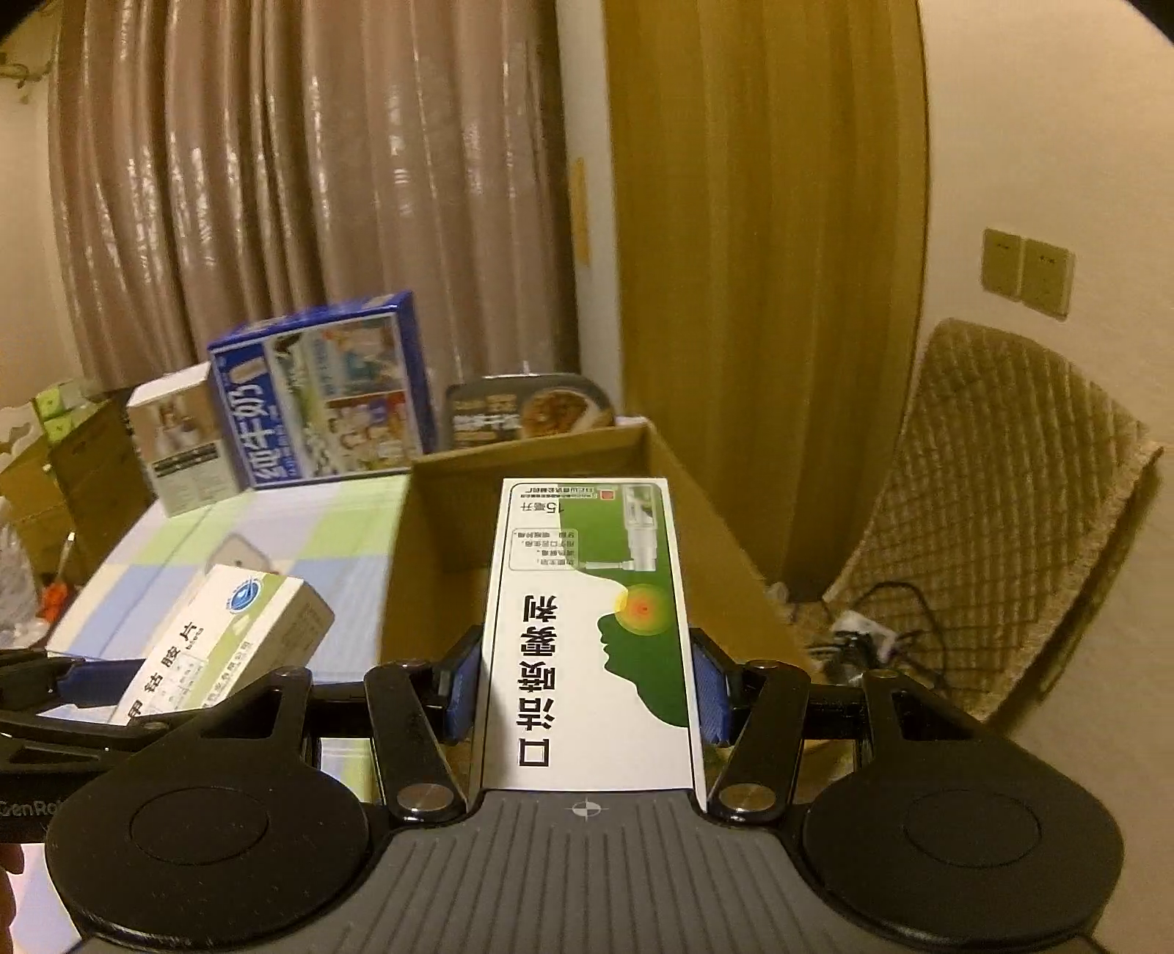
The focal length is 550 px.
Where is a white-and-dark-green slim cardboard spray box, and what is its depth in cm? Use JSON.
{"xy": [585, 693], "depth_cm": 10.9}
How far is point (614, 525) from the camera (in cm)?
14.1
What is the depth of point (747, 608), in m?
0.290
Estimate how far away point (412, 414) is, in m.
0.628
